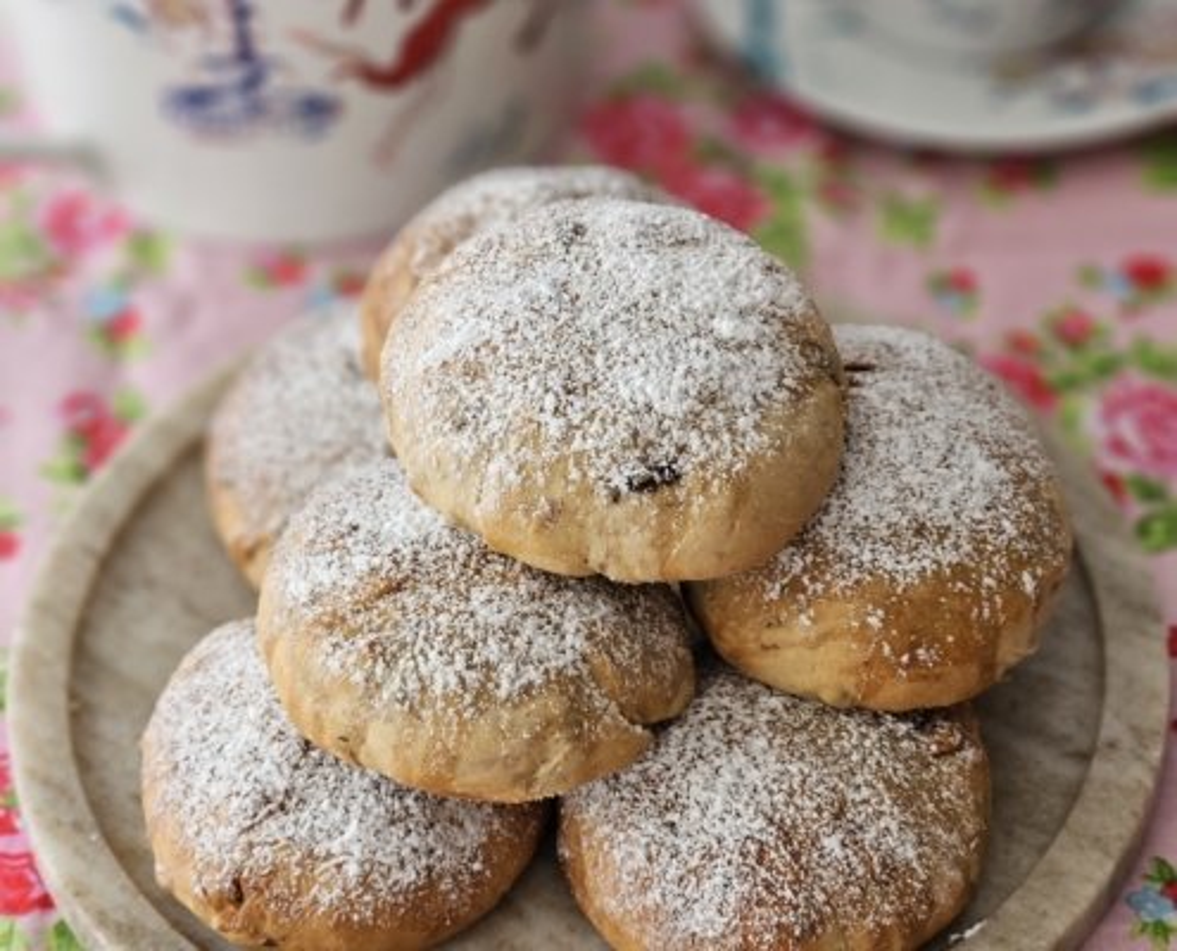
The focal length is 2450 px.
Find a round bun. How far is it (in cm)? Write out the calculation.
Location: (614, 395)
Endpoints: (386, 357), (838, 429)
Size in pixels = sqrt((838 - 386)**2 + (429 - 357)**2) = 458 px
Physical size ~ 8.0 cm
Depth = focal length * physical size / size in pixels = 2450 * 8.0 / 458 = 42.8 cm
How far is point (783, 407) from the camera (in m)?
0.429
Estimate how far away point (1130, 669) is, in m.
0.484
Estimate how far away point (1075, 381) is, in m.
0.593
